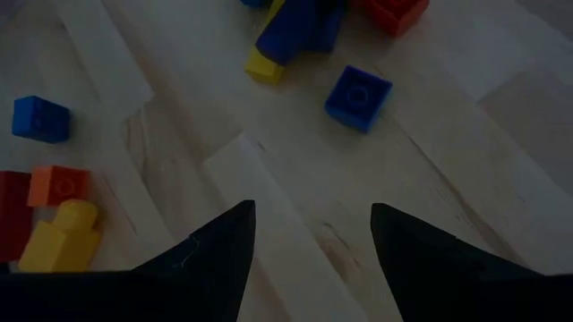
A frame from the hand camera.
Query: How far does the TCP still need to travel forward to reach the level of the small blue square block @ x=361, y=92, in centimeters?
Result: 9.5 centimeters
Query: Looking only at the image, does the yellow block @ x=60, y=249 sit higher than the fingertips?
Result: No
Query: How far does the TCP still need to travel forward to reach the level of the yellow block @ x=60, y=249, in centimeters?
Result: 7.8 centimeters
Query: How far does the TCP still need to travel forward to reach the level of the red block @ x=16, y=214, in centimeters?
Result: 11.8 centimeters
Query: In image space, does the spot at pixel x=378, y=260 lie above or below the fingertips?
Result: Below
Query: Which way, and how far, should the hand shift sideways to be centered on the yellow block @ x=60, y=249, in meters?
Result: 0.178 meters left
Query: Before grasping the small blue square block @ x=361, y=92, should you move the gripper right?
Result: Yes
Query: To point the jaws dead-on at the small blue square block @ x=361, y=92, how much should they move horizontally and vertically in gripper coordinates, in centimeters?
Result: 3.6 centimeters right, then 3.2 centimeters up
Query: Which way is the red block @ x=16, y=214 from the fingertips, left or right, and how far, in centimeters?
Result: 24.3 centimeters left
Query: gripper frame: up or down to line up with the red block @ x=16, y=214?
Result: Down
